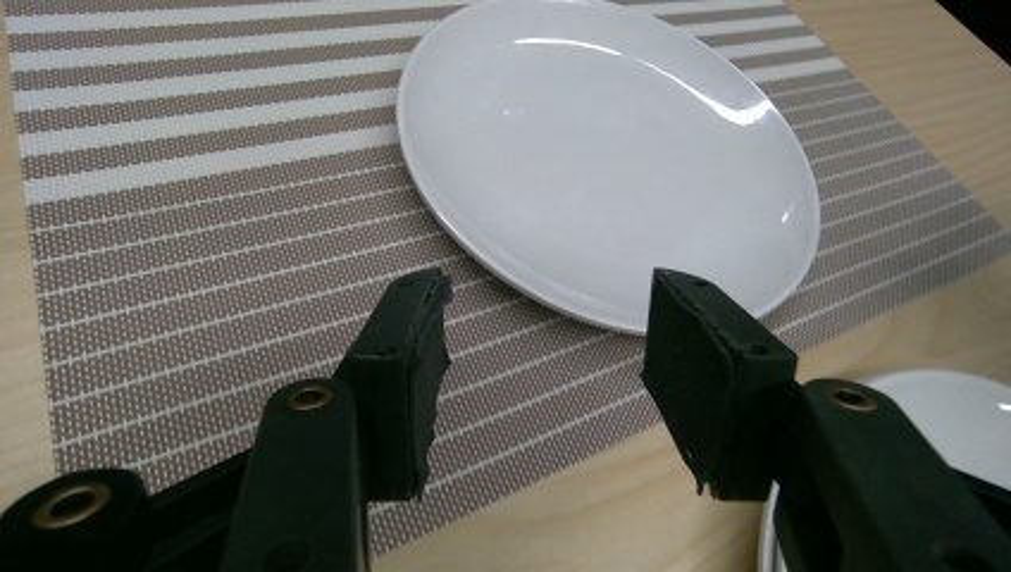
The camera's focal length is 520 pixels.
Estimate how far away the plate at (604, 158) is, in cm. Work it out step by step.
Physical size: about 19.8 cm
Edge pixels: (414, 54), (803, 276)
Size in the image = sqrt((803 - 414)^2 + (276 - 54)^2) = 448 px
Distance = focal length * physical size / size in the image = 520 * 19.8 / 448 = 23.0 cm
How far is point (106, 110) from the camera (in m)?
0.20
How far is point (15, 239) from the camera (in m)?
0.17
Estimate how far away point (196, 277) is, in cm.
17.9
